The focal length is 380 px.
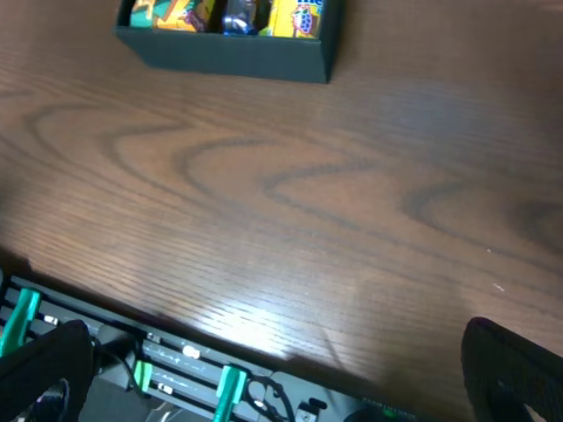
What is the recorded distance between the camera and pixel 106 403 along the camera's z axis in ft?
1.233

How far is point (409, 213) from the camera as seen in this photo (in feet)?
1.160

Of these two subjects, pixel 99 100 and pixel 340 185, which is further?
pixel 99 100

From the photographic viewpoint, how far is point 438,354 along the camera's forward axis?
13.10 inches

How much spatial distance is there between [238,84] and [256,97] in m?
0.025

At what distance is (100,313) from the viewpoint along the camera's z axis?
1.226 ft

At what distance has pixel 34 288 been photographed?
1.284 feet

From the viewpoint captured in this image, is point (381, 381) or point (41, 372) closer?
point (41, 372)

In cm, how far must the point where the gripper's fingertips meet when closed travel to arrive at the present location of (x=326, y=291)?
26.9

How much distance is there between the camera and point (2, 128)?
1.482ft

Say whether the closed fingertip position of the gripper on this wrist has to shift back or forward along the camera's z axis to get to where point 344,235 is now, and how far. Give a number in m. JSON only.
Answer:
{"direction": "forward", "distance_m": 0.267}

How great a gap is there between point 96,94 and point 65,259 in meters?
0.192

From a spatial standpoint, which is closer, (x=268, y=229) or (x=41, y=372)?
(x=41, y=372)

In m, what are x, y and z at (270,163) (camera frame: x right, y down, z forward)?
(-0.011, -0.048, 0.384)

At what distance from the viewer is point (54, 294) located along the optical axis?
38.6 centimetres

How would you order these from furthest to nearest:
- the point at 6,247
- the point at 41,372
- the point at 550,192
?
the point at 6,247 > the point at 550,192 > the point at 41,372

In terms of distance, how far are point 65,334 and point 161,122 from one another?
0.361 m

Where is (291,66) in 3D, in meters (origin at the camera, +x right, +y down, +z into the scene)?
(0.009, -0.137, 0.359)

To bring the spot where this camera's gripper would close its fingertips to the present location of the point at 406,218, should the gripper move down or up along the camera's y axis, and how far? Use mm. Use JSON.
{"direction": "up", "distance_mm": 27}

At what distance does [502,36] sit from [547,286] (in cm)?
23.2

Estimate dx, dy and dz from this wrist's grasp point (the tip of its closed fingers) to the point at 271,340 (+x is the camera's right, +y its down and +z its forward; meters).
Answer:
(-0.007, 0.088, 0.265)

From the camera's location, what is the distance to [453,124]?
358 mm

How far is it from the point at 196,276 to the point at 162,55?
0.751 ft

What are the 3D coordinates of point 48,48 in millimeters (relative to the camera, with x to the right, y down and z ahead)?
(-287, -200, 456)

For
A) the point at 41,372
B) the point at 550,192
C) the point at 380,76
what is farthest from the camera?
the point at 380,76

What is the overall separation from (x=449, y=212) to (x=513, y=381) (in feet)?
0.973

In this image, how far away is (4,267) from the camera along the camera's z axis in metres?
0.424
